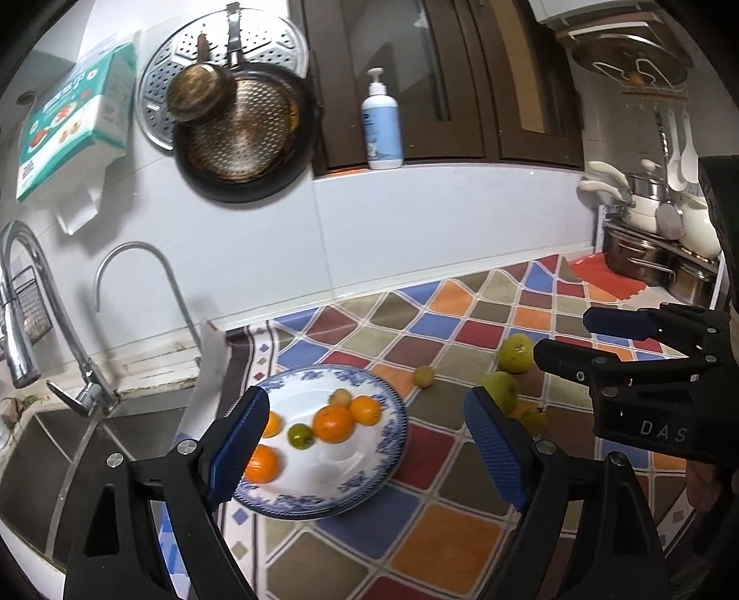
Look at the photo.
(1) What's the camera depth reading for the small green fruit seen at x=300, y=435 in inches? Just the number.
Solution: 10.3
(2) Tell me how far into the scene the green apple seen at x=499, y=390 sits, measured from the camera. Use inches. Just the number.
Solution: 9.9
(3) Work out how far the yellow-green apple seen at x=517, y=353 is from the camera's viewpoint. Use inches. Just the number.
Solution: 11.9
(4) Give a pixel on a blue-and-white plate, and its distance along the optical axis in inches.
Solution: x=393, y=466, 8.9 inches
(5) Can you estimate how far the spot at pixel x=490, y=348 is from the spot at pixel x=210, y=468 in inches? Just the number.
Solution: 15.1
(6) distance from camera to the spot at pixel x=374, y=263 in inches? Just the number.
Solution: 19.1
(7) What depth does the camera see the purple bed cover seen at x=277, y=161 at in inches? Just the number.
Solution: no purple bed cover in view
